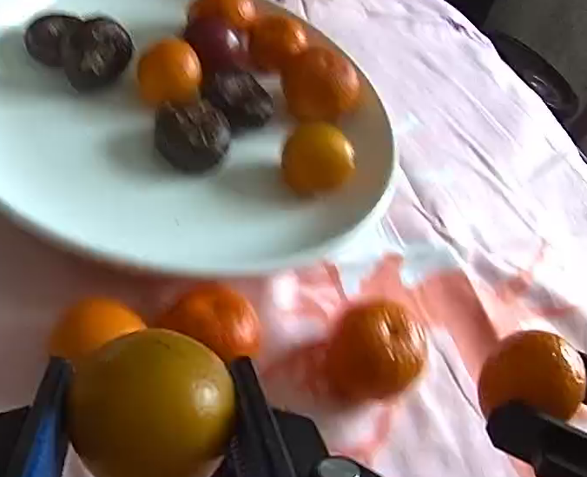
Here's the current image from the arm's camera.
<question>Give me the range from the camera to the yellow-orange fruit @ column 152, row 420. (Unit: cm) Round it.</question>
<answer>Roughly 9 centimetres from the viewpoint.</answer>
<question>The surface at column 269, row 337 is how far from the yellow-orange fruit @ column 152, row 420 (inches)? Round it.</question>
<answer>About 5 inches, straight-line.</answer>
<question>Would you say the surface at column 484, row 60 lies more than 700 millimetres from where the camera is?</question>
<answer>Nope</answer>
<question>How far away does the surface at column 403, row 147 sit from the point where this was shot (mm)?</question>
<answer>Depth: 348 millimetres.</answer>
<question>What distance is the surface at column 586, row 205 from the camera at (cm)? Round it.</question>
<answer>About 40 centimetres from the camera.</answer>
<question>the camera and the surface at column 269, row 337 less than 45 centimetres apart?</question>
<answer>Yep</answer>
